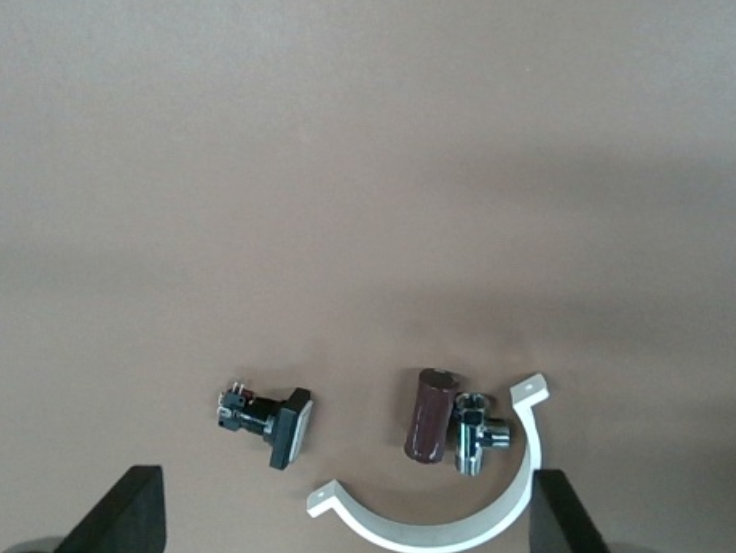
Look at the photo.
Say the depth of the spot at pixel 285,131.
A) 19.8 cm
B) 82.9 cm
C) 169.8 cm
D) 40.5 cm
D
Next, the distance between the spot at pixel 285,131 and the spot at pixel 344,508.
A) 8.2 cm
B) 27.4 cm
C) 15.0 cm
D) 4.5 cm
B
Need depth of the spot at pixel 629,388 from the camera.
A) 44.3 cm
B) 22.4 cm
A
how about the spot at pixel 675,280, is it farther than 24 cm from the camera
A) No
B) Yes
B
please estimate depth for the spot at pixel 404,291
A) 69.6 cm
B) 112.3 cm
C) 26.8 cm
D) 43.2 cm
D
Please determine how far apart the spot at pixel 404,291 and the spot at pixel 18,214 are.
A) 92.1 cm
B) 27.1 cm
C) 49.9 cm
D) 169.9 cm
B
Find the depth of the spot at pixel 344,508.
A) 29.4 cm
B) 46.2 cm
B
